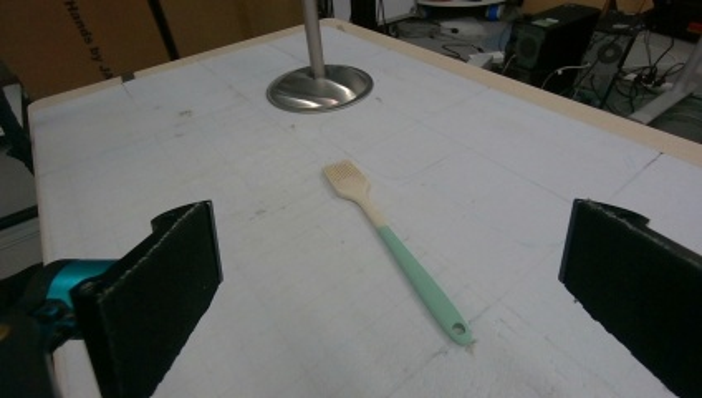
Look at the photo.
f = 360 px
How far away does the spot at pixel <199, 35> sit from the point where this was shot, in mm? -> Looks like 1863 millimeters.
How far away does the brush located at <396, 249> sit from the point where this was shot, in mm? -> Looks like 272 millimeters.
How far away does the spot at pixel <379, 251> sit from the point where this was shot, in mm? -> Looks like 277 millimeters.
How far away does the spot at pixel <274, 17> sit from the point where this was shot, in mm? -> Looks like 2065 millimeters.
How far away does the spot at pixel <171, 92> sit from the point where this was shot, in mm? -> Looks like 525 millimeters.
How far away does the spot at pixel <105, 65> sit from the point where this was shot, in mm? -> Looks like 1710 millimeters.
